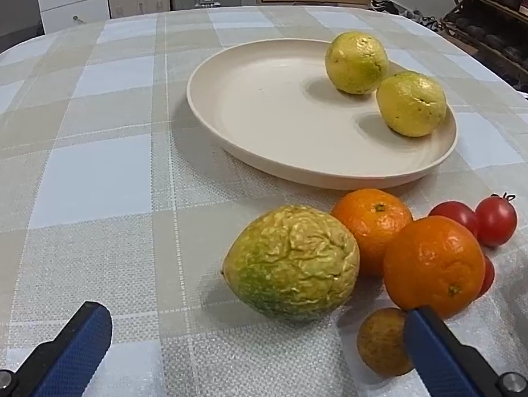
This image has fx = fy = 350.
Width-wise, the wrinkled green-yellow fruit @ (292, 264) comes in at 4.6 centimeters.
The camera is separated from the orange @ (435, 261) by 11.0 centimeters.
The distance separating the orange @ (435, 261) and the wrinkled green-yellow fruit @ (292, 264) is roughly 5.1 centimeters.
By my estimate, the cream plate is 26.2 centimeters from the camera.
The wrinkled green-yellow fruit @ (292, 264) appears at a camera distance of 11.7 centimeters.
